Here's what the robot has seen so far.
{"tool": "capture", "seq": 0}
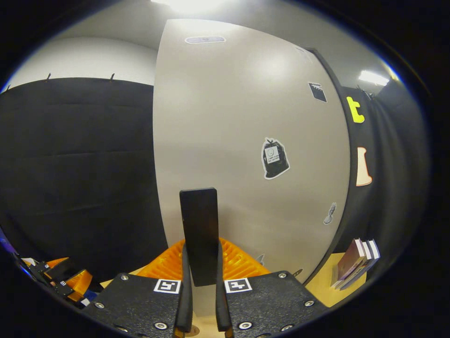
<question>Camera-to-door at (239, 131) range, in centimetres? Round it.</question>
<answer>15 cm</answer>
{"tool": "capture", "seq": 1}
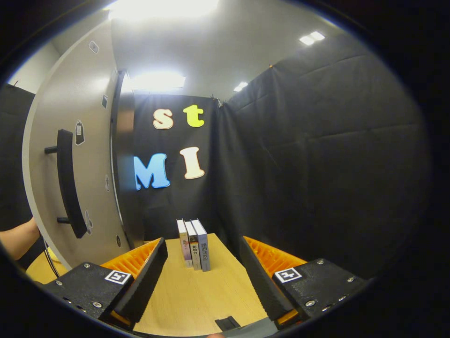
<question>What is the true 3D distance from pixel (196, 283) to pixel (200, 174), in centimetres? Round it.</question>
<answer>91 cm</answer>
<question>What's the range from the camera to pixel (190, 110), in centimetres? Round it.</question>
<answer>126 cm</answer>
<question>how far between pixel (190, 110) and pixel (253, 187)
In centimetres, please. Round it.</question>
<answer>93 cm</answer>
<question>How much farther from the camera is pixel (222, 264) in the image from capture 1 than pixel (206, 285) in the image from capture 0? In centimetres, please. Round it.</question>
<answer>46 cm</answer>
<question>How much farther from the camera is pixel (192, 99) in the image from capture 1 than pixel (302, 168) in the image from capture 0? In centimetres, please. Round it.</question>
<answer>114 cm</answer>
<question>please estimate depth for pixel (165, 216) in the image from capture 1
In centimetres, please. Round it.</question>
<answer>106 cm</answer>
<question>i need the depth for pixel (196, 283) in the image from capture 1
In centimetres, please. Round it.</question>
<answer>42 cm</answer>
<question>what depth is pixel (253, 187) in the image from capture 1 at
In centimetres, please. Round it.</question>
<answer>102 cm</answer>
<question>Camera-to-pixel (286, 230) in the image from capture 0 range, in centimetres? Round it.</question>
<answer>15 cm</answer>
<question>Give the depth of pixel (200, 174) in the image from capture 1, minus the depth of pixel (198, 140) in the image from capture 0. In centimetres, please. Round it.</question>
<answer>103 cm</answer>
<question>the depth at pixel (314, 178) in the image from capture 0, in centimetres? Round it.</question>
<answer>14 cm</answer>
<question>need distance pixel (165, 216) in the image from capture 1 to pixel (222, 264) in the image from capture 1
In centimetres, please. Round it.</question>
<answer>68 cm</answer>
